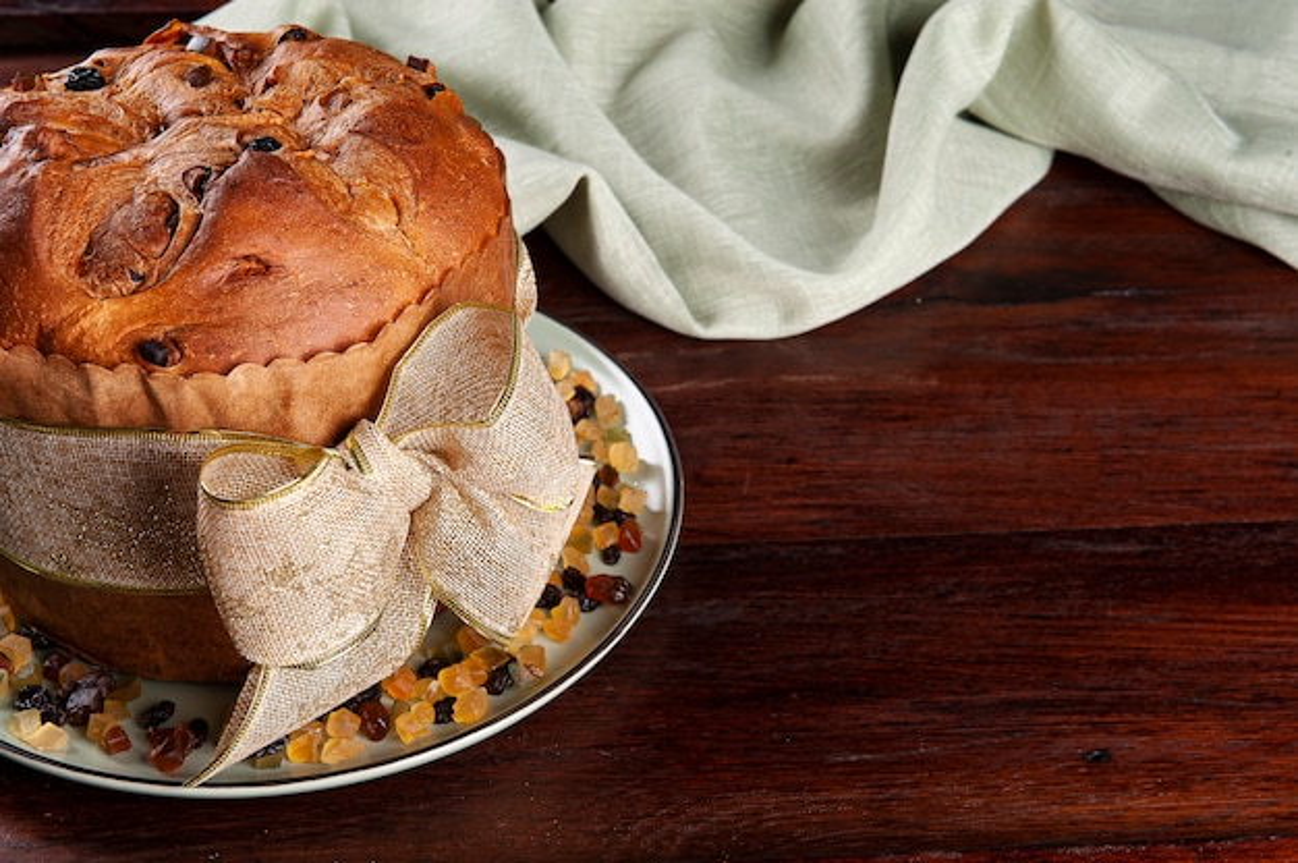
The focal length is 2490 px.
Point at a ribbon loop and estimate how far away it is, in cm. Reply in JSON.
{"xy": [299, 548], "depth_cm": 70.4}
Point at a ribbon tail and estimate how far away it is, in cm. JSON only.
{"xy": [320, 681], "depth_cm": 73.7}
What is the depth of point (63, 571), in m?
0.749
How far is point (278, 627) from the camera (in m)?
0.712
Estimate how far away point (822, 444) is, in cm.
93.2
